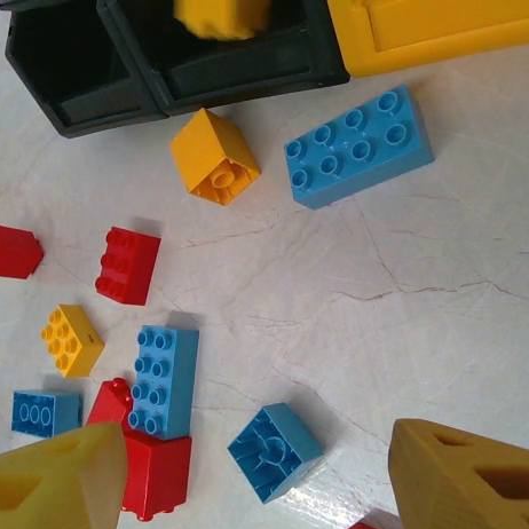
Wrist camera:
A time-of-flight sensor at the camera times light round trips. Which gives the longer round trip: the long blue lego located at (377, 142) or the red lego located at (8, 252)? the red lego
Should the photographer's focus distance for the red lego located at (8, 252) be set farther or nearer compared with that for the long blue lego located at (377, 142)? farther
If the long blue lego located at (377, 142) were knocked directly away from the red lego located at (8, 252), would it slide toward the left or right edge of the picture? right
If the camera pans left, will the long blue lego located at (377, 142) drift toward the middle of the frame? no
